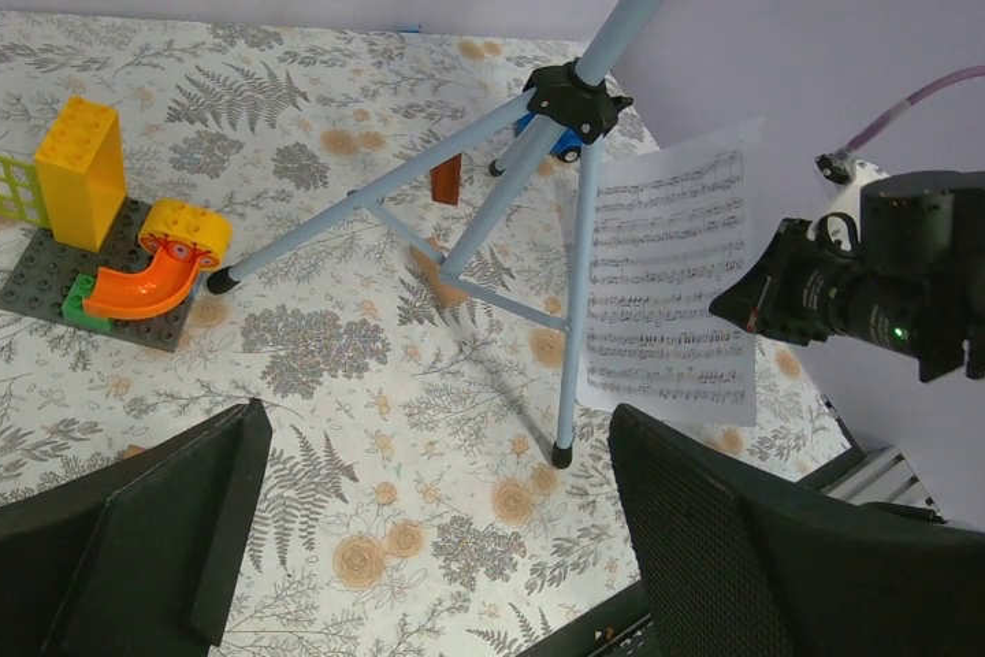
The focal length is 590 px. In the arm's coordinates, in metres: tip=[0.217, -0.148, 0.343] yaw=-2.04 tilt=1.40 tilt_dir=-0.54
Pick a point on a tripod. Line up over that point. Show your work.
Tripod: pixel (571, 103)
Spot straight below the gripper: (264, 571)
Gap right in the picture: about 0.118 m
Gap up in the picture: about 0.253 m
Picture right, in the arm's axes = (cos(yaw), sin(yaw)) = (cos(-2.04), sin(-2.04)) = (-0.452, -0.892)
Picture up, in the arm's axes = (-sin(yaw), cos(yaw)) = (0.892, -0.452)
Move = gap right * picture right + gap up * picture up = 0.118 * (-0.452, -0.892) + 0.253 * (0.892, -0.452) = (0.172, -0.220) m
Goal = tip + move = (0.217, -0.148) + (0.172, -0.220) = (0.389, -0.368) m
Length of the move = sqrt(0.172^2 + (-0.220)^2) = 0.279 m
Lined up before moving (within 0.02 m)? 0.279 >= 0.02, so no
